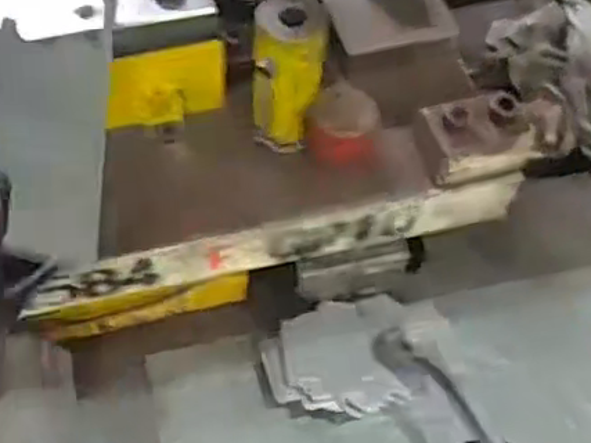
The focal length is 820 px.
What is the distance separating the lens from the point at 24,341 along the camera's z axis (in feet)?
1.668

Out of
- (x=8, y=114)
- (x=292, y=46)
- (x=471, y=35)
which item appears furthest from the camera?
(x=471, y=35)

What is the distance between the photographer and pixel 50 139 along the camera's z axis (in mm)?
425

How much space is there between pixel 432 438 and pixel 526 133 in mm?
209

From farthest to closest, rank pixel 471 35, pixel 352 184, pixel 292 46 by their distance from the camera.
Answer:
1. pixel 471 35
2. pixel 352 184
3. pixel 292 46

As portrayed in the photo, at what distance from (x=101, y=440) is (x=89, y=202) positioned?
0.192m

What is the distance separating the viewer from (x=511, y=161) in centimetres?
52.2

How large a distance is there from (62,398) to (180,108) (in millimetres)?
202

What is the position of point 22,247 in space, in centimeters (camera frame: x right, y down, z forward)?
(-13.8, 1.3, 40.3)

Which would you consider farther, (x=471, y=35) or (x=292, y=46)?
(x=471, y=35)

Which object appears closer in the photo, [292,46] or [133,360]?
[292,46]

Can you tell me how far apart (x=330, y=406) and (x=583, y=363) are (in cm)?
18.5

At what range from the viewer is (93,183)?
43.0 cm

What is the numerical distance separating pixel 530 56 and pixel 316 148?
0.958 ft

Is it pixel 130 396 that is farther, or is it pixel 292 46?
pixel 130 396

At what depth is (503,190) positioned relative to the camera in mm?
547

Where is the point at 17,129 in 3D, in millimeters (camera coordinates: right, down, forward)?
(-147, -48, 417)

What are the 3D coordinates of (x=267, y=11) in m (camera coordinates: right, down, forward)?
(-0.016, -0.121, 0.466)

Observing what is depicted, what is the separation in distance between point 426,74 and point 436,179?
80mm

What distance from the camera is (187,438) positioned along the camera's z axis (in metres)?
0.560

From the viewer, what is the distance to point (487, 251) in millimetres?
626

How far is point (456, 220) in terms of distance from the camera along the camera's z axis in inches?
22.13

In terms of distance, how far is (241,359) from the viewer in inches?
22.90
